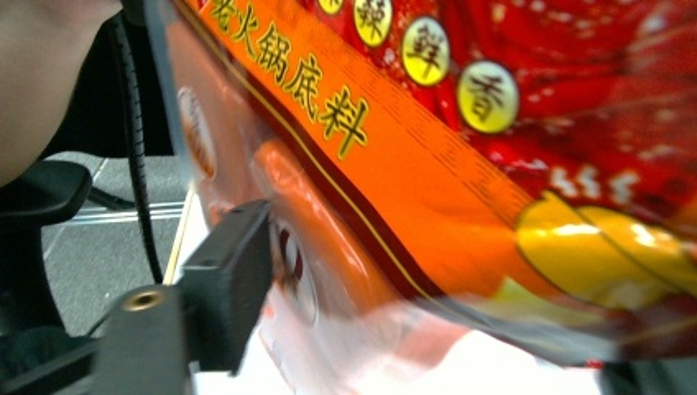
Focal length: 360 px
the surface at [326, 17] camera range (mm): 70
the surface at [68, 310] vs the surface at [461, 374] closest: surface at [461, 374]
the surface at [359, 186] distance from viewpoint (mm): 71
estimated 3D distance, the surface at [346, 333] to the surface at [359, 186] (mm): 43
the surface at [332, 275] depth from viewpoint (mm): 85
